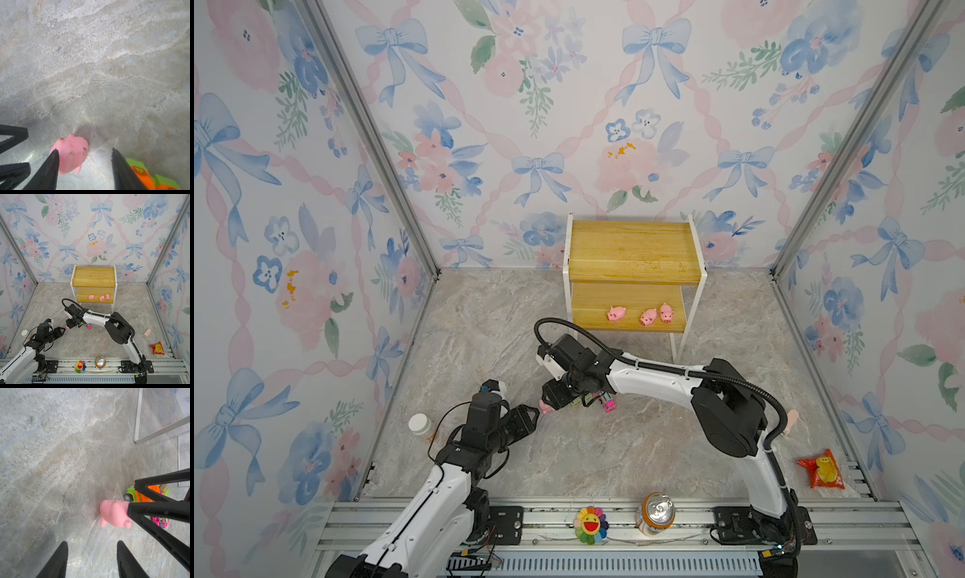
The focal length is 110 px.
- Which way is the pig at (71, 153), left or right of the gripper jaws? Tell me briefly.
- Going by the photo, left.
